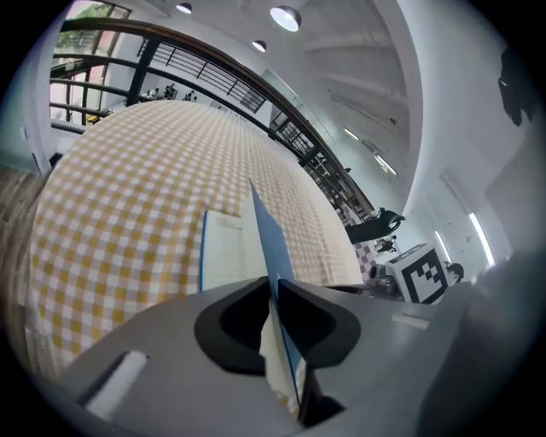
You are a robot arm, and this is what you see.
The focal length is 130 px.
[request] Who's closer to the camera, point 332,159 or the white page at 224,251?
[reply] It's the white page at 224,251.
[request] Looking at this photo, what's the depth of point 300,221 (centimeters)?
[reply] That's 35 centimeters.
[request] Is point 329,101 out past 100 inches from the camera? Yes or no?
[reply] Yes.
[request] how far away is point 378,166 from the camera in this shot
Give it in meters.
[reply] Somewhere near 5.03 meters.
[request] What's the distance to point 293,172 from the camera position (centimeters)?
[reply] The camera is 56 centimeters from point 293,172.
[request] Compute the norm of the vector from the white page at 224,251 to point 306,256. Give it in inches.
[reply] Looks like 7 inches.
